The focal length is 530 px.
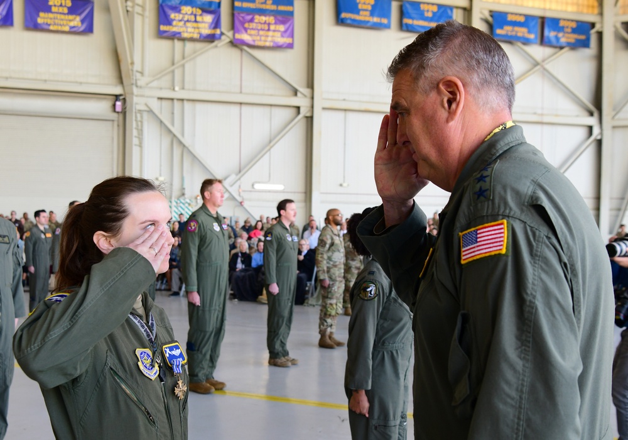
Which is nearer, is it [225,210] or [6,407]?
[6,407]

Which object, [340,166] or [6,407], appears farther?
[340,166]

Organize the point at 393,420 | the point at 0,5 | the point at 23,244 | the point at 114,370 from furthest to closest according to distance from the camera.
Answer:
the point at 0,5, the point at 23,244, the point at 393,420, the point at 114,370

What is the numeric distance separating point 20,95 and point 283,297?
10.6m

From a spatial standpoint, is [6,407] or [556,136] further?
[556,136]

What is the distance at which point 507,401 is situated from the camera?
2.75 ft

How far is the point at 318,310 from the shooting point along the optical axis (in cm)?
1025

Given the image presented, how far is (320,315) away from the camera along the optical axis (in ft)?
23.3

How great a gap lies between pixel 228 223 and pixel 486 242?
43.1ft

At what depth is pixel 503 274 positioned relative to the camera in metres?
0.86

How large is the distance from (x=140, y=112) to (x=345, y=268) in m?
7.58

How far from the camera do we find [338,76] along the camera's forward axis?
1430 cm

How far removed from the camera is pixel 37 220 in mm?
8961

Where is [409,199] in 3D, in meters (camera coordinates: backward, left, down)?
(-1.43, -0.26, -0.06)

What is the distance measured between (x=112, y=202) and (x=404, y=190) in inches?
34.8

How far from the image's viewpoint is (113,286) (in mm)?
1314

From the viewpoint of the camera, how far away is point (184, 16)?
13.4 metres

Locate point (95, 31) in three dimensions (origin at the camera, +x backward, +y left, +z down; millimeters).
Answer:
(-13219, 5439, -4688)

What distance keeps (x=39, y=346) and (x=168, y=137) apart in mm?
13054

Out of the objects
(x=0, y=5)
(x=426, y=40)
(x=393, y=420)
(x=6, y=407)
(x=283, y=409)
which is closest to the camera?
(x=426, y=40)

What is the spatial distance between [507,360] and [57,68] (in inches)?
572

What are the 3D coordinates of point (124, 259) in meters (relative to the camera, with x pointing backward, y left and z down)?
(-1.35, 0.48, 0.10)

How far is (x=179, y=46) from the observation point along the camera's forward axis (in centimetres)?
1367
